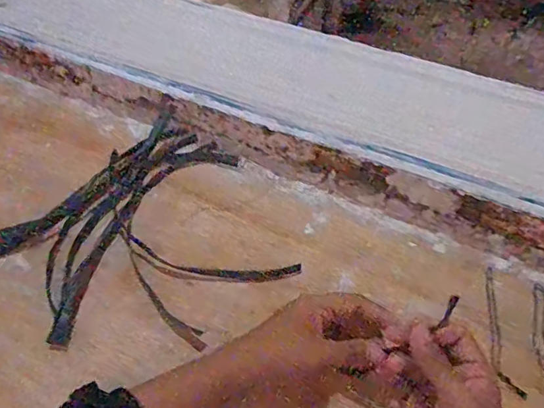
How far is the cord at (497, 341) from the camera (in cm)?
44.9
